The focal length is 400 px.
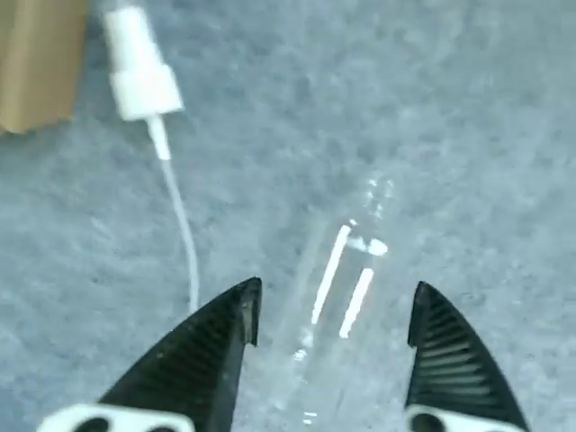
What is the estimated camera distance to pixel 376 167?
17.8cm

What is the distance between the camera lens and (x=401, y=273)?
7.71 inches

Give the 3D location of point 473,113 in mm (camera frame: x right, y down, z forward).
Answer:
(75, -44, 174)

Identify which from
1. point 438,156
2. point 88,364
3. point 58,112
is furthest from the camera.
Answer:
point 88,364

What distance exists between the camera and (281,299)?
7.76 inches

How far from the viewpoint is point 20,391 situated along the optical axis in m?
0.206

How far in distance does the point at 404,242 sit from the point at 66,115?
15.3cm

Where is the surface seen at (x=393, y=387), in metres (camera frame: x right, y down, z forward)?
(0.051, 0.092, 0.219)

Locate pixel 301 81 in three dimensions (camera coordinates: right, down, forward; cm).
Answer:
(0.1, -5.5, 16.4)

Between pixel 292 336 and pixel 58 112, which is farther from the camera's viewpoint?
pixel 292 336

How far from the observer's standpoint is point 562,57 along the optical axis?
0.555ft

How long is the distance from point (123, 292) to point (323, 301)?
0.311 feet

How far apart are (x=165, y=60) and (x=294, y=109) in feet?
0.176

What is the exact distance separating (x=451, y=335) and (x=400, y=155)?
0.316 feet

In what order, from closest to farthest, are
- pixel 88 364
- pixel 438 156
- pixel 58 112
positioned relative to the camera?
pixel 58 112, pixel 438 156, pixel 88 364

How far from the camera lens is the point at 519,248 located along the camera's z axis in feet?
0.640

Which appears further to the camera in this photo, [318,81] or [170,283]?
[170,283]

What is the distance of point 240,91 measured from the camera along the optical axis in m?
0.164

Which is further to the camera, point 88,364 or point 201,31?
point 88,364

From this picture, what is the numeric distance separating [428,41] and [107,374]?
8.52 inches

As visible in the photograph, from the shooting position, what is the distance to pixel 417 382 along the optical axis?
0.085m

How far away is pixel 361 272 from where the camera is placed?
0.638 feet

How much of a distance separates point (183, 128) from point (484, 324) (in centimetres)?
17.4
